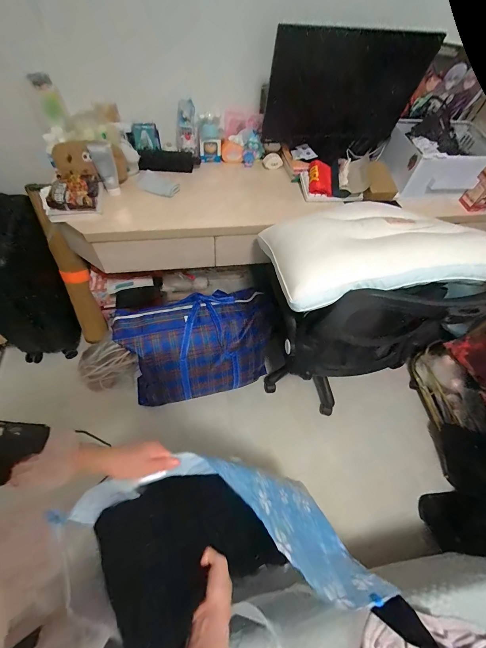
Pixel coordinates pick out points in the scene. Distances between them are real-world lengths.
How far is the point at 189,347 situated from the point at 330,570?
74.6 centimetres

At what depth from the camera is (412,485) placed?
1.300 metres

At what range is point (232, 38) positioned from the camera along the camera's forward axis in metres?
0.841

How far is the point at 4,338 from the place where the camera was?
122.7cm

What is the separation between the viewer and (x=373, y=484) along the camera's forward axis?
4.398ft

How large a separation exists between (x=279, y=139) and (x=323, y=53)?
26.0 centimetres

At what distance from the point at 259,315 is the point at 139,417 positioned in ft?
2.417

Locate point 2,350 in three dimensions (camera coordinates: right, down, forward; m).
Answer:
(-1.064, 0.118, 1.235)

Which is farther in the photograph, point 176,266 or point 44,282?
point 44,282

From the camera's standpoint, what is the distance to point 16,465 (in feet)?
1.250

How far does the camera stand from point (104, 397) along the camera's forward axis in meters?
1.305

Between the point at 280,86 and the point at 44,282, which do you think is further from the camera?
the point at 44,282

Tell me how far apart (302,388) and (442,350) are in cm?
68.1

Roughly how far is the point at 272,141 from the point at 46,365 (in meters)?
1.411

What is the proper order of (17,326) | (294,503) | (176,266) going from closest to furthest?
1. (294,503)
2. (176,266)
3. (17,326)

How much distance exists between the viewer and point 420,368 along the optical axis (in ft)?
4.706

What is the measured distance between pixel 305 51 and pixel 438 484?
69.01 inches

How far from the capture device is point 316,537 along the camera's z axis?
624mm

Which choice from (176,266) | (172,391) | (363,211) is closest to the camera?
(363,211)

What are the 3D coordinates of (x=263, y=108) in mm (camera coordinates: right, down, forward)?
(67, -722, 937)

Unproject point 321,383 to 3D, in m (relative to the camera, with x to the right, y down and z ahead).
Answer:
(0.389, 0.296, 1.389)

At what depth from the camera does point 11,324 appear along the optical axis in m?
1.240
